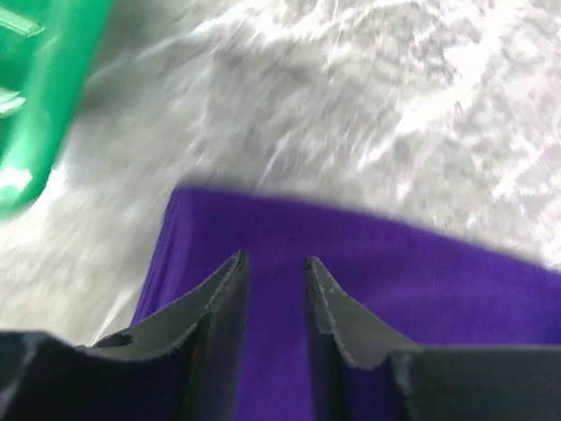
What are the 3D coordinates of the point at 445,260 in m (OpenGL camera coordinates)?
(0.095, -0.029, -0.241)

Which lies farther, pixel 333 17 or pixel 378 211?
pixel 378 211

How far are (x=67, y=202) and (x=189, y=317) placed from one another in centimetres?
10.5

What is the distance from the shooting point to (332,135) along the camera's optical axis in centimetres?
19.2

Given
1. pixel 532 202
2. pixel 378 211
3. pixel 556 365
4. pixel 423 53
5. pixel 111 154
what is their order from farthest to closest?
pixel 532 202
pixel 378 211
pixel 423 53
pixel 111 154
pixel 556 365

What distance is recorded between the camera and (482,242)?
0.246 meters

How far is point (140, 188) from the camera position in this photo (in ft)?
0.574

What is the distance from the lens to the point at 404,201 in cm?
21.7

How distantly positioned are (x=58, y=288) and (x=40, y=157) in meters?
0.097

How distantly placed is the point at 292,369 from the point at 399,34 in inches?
6.87

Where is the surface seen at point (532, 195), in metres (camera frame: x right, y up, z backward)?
(0.150, 0.009, -0.245)

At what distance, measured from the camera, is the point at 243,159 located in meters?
0.184

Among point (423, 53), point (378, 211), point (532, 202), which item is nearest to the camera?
point (423, 53)

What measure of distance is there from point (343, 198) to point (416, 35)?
0.264 ft

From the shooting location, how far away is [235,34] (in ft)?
0.538

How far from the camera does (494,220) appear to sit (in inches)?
9.55

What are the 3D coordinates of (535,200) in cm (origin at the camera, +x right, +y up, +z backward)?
(15.3, 0.6, -24.7)

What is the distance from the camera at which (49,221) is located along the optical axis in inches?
6.65

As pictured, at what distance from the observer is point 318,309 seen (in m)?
0.097

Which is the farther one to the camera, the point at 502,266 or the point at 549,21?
the point at 502,266

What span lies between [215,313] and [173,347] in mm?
24

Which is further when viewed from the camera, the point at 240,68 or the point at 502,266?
the point at 502,266

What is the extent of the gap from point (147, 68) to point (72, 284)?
9.5cm
